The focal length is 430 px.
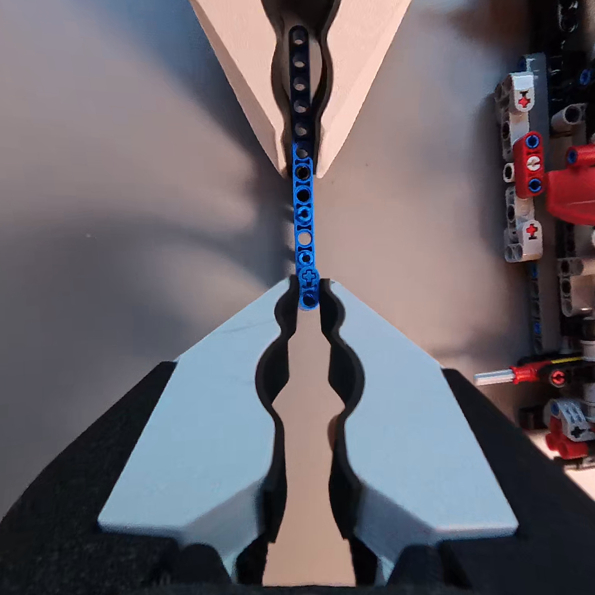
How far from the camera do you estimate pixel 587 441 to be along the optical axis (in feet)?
0.54

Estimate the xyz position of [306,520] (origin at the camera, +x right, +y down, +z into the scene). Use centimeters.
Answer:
(0.5, 9.9, 18.2)

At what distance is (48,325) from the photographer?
0.18 m

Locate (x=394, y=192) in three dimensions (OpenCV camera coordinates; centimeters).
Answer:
(4.1, -4.3, 18.0)

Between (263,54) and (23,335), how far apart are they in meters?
0.14

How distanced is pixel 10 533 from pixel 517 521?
7.5 cm

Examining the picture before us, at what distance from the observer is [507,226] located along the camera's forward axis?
0.18 metres

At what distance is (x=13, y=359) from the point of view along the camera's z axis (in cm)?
17.9

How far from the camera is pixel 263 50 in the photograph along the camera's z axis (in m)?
0.13

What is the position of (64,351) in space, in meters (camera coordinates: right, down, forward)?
(-0.096, 0.023, 0.179)

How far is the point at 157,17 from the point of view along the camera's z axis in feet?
0.58

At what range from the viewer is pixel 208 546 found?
0.192ft

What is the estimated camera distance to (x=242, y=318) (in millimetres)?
113

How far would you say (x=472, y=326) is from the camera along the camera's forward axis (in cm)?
18.1
